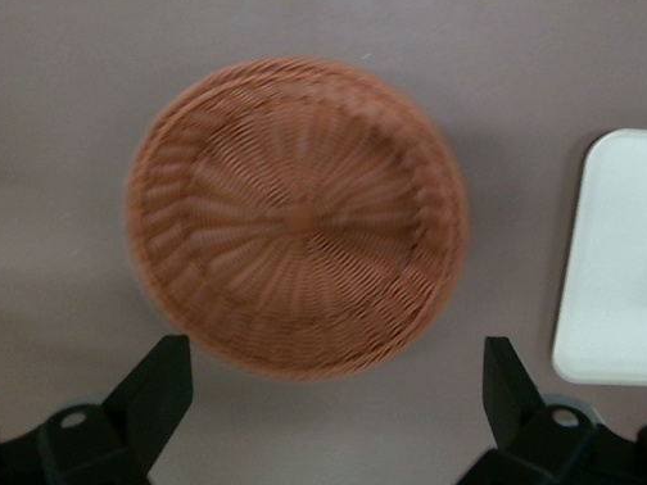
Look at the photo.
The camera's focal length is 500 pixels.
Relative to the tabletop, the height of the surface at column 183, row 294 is 0.038 m.
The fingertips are 0.313 m off the tabletop.
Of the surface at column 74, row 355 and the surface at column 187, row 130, the surface at column 74, row 355 is lower.
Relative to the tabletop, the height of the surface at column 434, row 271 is 0.046 m.
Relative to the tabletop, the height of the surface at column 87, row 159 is 0.000 m.
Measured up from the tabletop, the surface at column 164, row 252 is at 0.037 m.
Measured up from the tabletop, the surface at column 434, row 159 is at 0.056 m.
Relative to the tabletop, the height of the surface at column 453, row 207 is 0.057 m.
